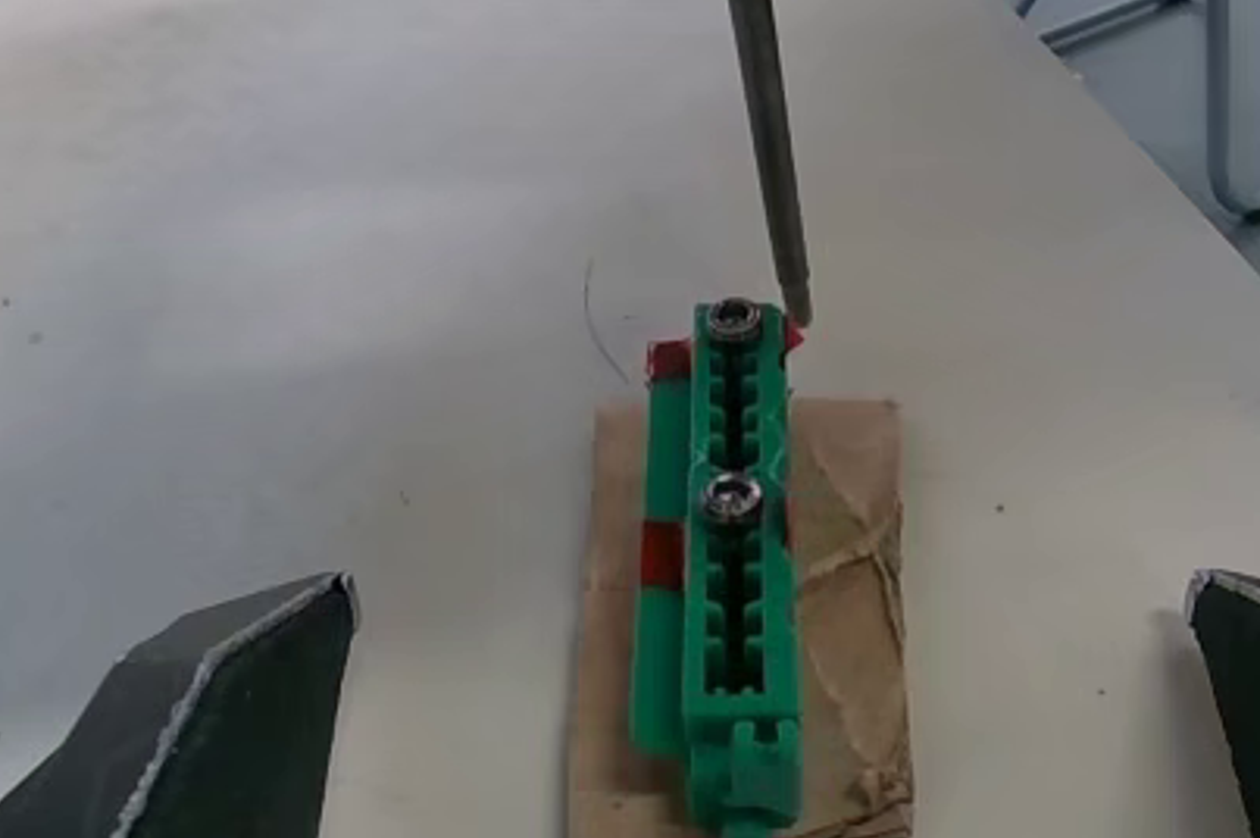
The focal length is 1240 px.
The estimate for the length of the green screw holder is 46 millimetres.
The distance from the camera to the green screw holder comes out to 91 millimetres.
